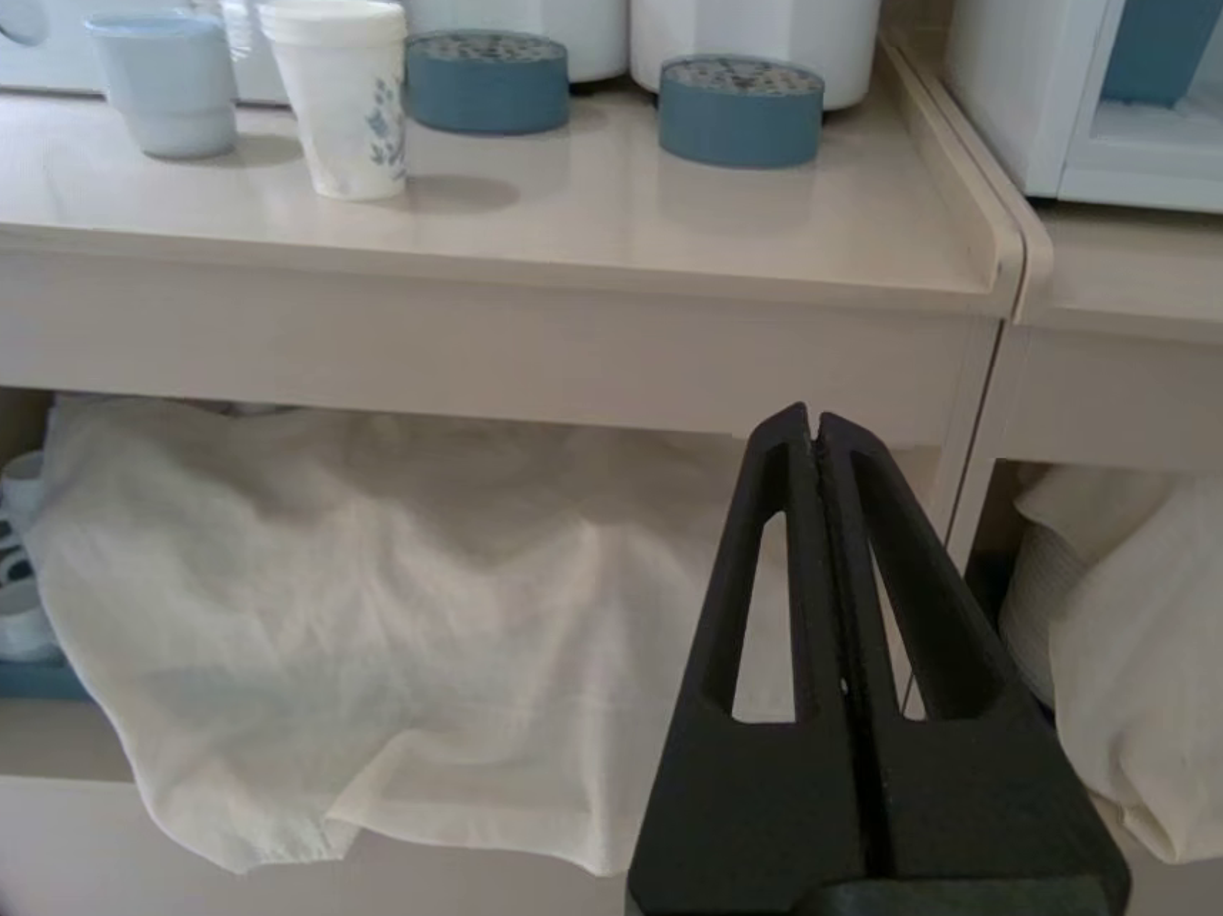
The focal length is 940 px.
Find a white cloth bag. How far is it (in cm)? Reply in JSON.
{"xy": [373, 599], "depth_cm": 76.5}
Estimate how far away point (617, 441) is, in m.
0.822
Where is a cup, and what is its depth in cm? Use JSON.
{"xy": [164, 53], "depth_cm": 55.3}
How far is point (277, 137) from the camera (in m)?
0.640
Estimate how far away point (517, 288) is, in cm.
50.4
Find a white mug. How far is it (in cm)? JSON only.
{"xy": [19, 631], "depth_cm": 81.6}
